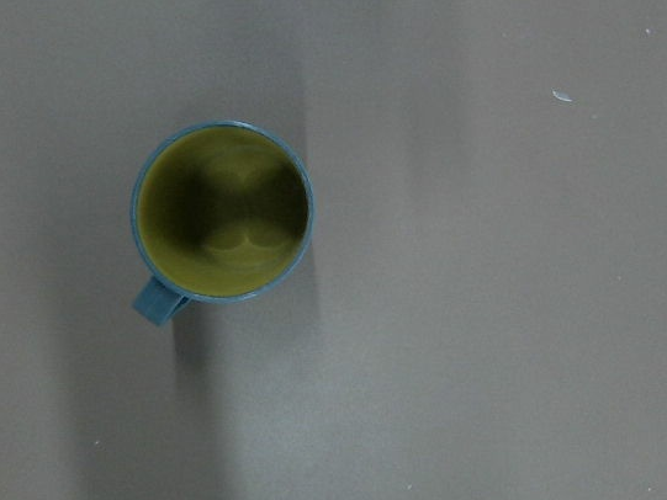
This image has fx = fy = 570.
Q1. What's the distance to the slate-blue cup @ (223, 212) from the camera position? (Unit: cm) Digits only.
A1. 35.8

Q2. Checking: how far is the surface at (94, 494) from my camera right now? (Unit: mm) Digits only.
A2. 366

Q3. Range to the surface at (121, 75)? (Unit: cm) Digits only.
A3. 34.8

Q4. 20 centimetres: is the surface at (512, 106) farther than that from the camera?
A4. yes

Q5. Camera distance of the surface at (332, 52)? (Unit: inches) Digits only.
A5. 14.0

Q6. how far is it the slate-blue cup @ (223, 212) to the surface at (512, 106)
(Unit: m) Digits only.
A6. 0.198

